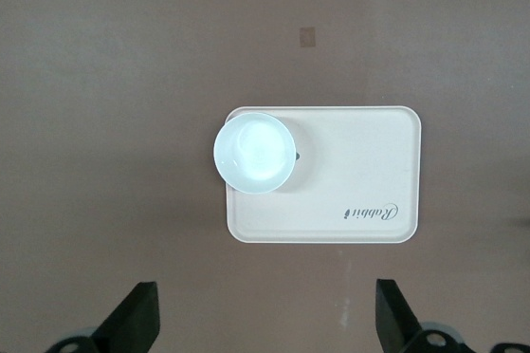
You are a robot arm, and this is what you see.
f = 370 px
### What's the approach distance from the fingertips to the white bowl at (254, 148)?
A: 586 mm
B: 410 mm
B

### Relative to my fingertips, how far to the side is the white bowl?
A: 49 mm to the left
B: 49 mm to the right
A

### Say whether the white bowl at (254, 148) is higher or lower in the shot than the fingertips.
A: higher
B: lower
A

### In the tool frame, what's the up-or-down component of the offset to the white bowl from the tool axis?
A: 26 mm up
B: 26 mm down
A

